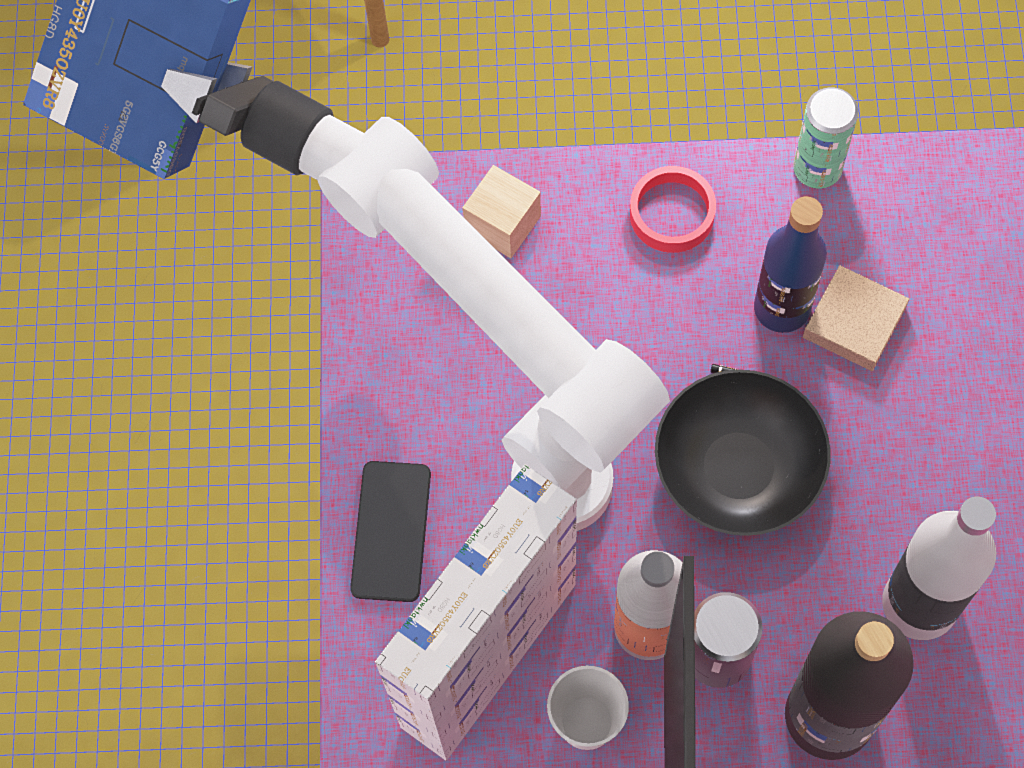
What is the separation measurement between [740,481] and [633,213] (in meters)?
0.311

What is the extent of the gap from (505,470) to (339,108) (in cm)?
111.4

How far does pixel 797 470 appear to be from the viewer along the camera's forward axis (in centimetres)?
205.1

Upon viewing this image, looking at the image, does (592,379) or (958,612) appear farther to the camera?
(958,612)

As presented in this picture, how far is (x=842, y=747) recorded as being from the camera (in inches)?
74.76

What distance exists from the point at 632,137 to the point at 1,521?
3.499 feet

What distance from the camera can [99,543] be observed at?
2.801 m

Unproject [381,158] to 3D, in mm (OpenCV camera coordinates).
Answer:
(-121, -210, 1881)

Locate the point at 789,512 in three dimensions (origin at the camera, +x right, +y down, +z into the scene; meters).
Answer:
(0.277, 0.128, 2.021)

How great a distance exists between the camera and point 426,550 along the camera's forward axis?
2.044 meters

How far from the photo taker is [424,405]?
210.0 centimetres

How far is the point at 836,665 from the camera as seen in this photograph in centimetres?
172.8

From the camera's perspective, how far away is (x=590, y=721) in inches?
77.72

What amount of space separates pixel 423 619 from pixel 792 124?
1.492m

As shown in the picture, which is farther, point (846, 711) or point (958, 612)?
point (958, 612)

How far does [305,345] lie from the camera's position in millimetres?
2899

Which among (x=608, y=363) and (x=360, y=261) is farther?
(x=360, y=261)
